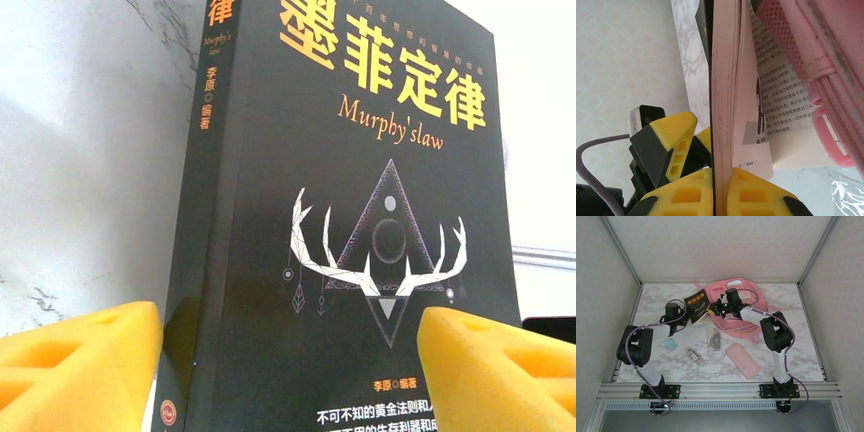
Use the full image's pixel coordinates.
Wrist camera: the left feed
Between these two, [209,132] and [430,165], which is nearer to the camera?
[209,132]

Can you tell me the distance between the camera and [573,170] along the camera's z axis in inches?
18.19

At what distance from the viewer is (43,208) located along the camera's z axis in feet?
0.346

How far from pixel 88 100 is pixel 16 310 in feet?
0.223

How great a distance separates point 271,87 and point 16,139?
7.5cm

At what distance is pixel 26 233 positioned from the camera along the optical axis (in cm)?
10.3

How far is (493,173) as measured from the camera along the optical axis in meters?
0.170

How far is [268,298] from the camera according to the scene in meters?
0.096

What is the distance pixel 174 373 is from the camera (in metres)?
0.090

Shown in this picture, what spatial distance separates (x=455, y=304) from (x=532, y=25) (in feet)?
1.035

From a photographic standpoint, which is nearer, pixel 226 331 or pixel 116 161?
pixel 226 331

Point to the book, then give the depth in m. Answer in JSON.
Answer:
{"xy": [360, 226], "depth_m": 0.121}

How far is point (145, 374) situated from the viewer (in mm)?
87

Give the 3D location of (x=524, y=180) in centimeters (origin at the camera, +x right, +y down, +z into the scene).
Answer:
(35.5, -5.2, 51.6)

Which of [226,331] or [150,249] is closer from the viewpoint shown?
[226,331]

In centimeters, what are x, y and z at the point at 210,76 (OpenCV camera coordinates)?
(-2.2, -4.1, 10.5)

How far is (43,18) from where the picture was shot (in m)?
0.102

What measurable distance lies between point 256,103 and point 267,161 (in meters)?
0.017
